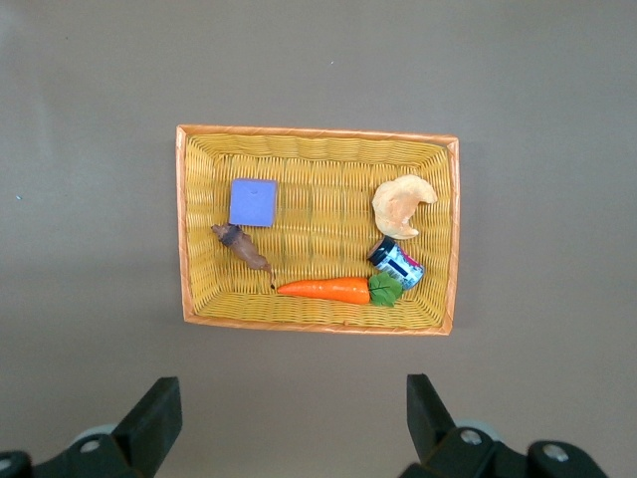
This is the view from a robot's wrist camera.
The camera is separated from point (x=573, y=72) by 22.6 in.
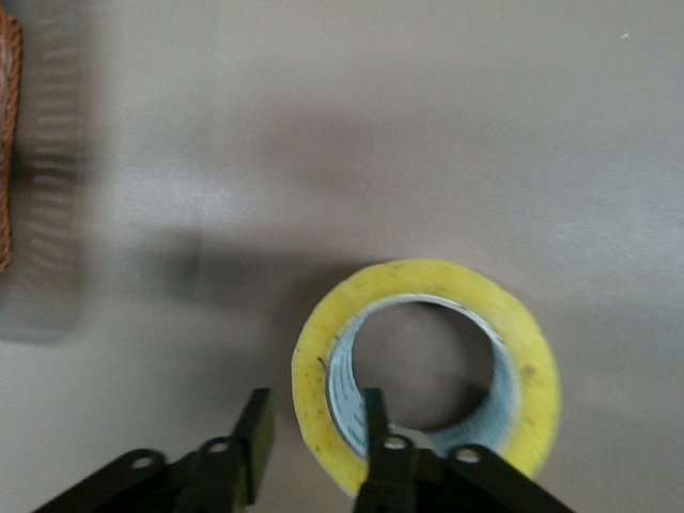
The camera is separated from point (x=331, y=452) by 7.1 in.
